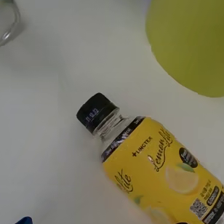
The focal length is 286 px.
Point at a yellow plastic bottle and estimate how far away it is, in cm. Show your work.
Position in the image: (183, 204)
Opposite edges: (152, 221), (204, 168)
Size in pixels = sqrt((204 - 152)^2 + (221 - 168)^2) = 74 px
Actual size ≈ 6.0 cm
Depth = focal length * actual size / size in pixels = 286 * 6.0 / 74 = 23.2 cm
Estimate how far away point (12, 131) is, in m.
0.24
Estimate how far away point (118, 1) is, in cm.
35.0
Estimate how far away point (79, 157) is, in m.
0.26
